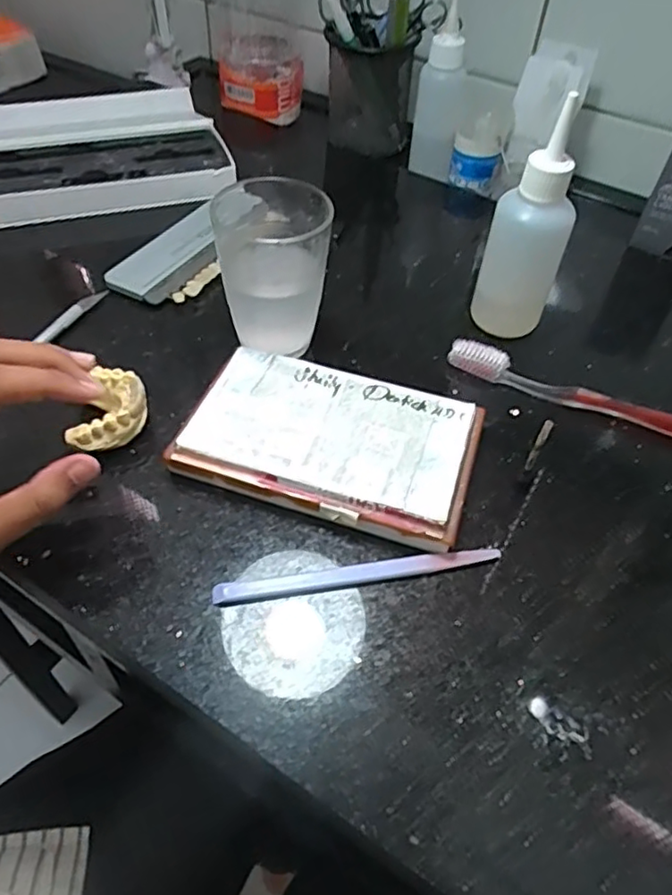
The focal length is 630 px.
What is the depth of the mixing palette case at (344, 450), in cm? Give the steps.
Edge pixels: (191, 414), (469, 484)
Real span ≈ 15.6 cm
Span in the image = √((469 - 191)² + (484 - 414)²) = 287 px
Depth = focal length × real span / span in the image = 630 × 15.6 / 287 = 34.2 cm
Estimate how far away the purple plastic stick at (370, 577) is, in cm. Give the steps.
Edge pixels: (211, 597), (501, 555)
Real span ≈ 14.0 cm
Span in the image = √((501 - 211)² + (597 - 555)²) = 293 px
Depth = focal length × real span / span in the image = 630 × 14.0 / 293 = 30.1 cm
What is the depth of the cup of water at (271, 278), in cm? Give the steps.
Edge pixels: (271, 177), (272, 354)
Real span ≈ 10.6 cm
Span in the image = √((272 - 271)² + (354 - 177)²) = 177 px
Depth = focal length × real span / span in the image = 630 × 10.6 / 177 = 37.7 cm
